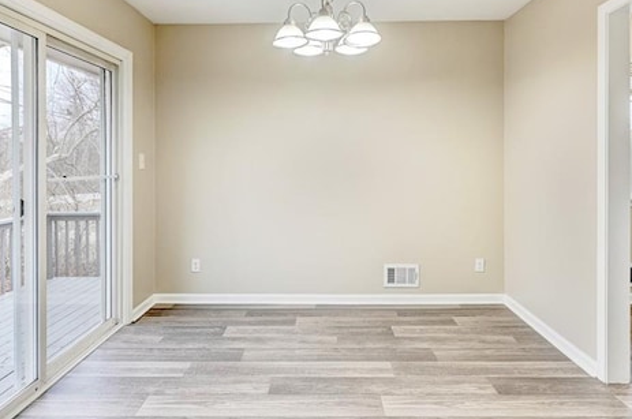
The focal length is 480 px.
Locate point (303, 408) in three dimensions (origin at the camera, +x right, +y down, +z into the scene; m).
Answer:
(-0.07, 1.06, 2.57)

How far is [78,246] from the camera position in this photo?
346 centimetres

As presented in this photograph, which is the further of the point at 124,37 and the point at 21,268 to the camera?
the point at 124,37

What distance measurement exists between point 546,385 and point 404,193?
6.93 feet

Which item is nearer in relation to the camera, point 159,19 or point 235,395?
point 235,395

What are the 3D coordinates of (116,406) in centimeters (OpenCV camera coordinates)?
(-108, 106, 261)

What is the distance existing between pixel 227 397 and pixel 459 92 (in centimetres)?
330

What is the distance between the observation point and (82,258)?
3524 millimetres

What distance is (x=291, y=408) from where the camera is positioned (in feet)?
8.43

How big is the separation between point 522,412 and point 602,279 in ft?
3.27

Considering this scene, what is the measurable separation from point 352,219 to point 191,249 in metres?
1.55

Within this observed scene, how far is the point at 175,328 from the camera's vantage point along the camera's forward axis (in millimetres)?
3888

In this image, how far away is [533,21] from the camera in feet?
12.6

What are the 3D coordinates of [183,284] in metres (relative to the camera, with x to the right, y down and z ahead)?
(-1.26, 0.72, 4.61)

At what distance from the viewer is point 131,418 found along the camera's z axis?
97.8 inches

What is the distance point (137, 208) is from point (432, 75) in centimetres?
289

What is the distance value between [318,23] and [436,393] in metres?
2.17

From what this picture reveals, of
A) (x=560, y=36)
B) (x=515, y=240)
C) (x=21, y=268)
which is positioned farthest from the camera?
(x=515, y=240)

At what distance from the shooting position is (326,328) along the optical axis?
12.8 feet

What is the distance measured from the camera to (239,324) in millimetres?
3991

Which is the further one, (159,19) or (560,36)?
(159,19)

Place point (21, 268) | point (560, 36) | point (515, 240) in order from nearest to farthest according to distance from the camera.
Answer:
point (21, 268)
point (560, 36)
point (515, 240)

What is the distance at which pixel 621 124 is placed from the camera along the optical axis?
284 cm
